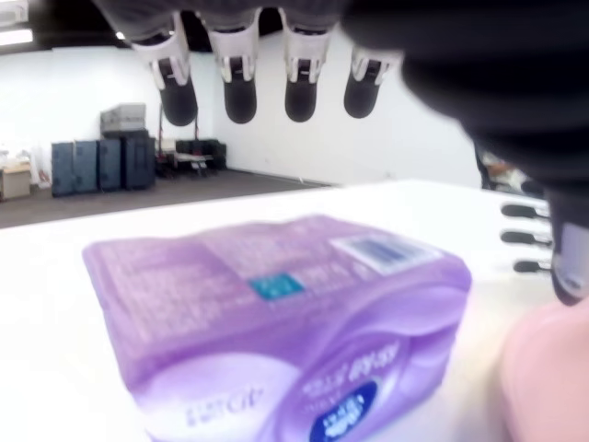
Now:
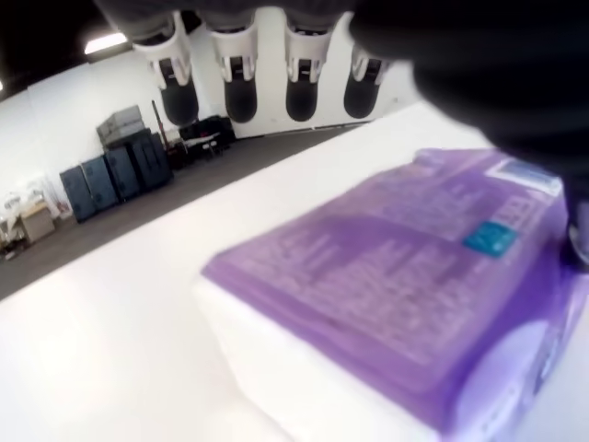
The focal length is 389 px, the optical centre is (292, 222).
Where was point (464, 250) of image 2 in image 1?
[243, 286]
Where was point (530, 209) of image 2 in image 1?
[339, 277]
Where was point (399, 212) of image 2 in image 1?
[226, 247]
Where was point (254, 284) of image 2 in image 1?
[100, 264]
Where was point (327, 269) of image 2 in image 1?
[145, 268]
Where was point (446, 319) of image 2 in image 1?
[184, 323]
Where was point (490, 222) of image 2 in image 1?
[287, 274]
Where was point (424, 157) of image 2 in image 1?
[306, 218]
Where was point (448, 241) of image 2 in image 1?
[238, 277]
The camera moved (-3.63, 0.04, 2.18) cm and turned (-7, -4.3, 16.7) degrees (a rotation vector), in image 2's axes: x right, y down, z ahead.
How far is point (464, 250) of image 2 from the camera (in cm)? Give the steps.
In image 1: (243, 286)
Lens distortion: too large to triangulate
Estimated depth ≈ 7.2 cm
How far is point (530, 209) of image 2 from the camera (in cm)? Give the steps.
In image 1: (339, 277)
Lens distortion: too large to triangulate
Estimated depth ≈ 8.0 cm
